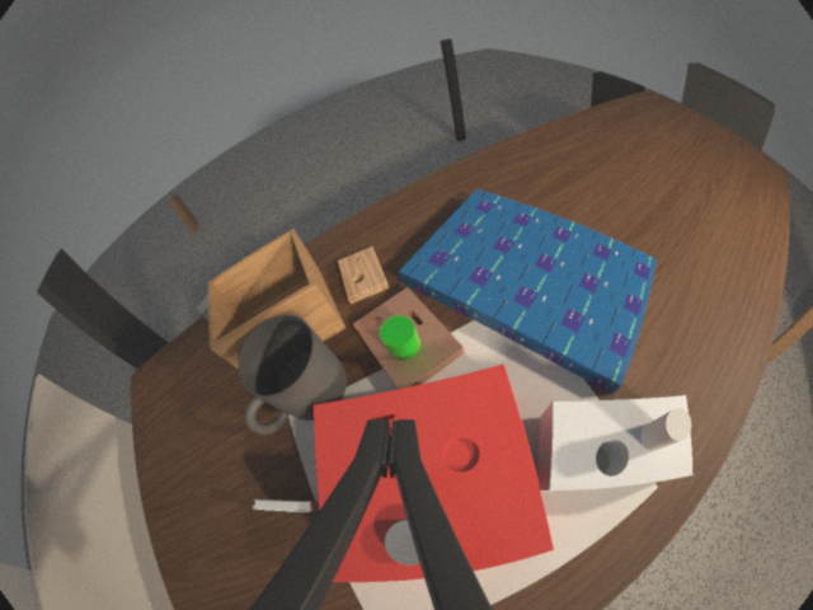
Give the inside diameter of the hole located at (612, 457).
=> 3 centimetres
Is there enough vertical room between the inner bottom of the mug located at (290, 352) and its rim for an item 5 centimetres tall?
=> yes
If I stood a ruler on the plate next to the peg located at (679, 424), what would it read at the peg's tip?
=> 4 centimetres
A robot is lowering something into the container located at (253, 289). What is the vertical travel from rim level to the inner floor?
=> 7 centimetres
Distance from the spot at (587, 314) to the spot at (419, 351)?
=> 16 centimetres
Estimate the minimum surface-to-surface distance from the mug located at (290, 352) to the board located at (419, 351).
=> 3 centimetres
